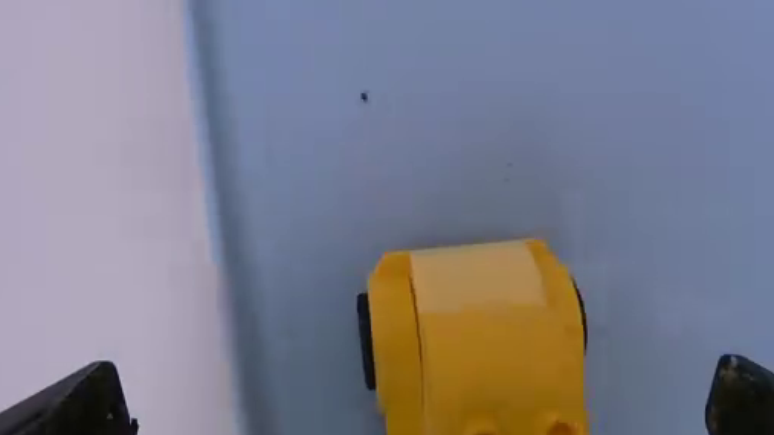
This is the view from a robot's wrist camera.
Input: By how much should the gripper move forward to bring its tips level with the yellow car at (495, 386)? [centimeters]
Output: roughly 2.2 centimeters
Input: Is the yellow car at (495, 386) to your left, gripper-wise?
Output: nope
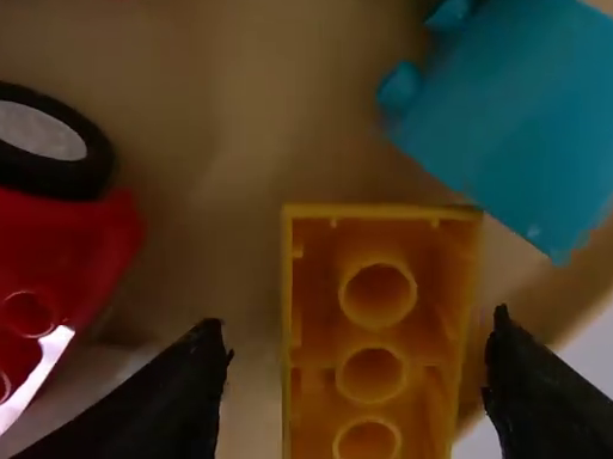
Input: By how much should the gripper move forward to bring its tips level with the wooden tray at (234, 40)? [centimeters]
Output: roughly 1.9 centimeters
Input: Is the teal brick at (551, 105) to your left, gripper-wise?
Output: nope
